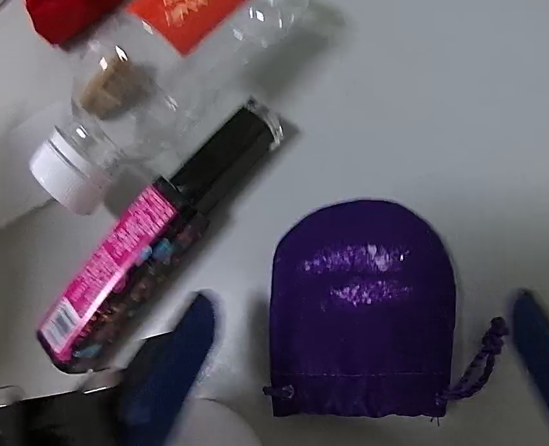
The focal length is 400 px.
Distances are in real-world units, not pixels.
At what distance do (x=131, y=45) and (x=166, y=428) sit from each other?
113mm

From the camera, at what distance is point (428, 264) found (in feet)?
0.409

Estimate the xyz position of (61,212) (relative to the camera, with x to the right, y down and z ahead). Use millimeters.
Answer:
(-102, -3, 170)

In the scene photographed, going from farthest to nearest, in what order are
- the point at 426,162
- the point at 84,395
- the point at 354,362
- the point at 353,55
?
the point at 353,55
the point at 426,162
the point at 354,362
the point at 84,395

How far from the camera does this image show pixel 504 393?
0.114 meters

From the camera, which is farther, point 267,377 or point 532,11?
point 532,11

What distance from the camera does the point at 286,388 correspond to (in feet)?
0.396

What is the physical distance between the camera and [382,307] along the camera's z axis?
0.125 metres

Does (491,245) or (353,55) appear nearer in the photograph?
(491,245)

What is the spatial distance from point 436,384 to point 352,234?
0.190 ft

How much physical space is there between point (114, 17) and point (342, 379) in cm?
14.8

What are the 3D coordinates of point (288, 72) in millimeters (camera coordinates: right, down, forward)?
(4, -66, 169)

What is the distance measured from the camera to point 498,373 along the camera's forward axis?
0.381ft

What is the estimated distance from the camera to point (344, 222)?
13.6 centimetres

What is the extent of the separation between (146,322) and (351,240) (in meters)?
0.085

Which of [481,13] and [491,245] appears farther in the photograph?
[481,13]

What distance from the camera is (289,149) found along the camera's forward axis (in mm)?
157

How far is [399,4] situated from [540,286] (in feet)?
0.491

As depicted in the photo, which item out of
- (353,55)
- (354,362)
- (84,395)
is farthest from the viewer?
(353,55)

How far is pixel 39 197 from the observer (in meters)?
0.175

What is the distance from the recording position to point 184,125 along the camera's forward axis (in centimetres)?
14.3

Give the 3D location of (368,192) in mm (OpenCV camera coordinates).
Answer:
(35, -11, 145)

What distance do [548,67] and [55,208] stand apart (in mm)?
246
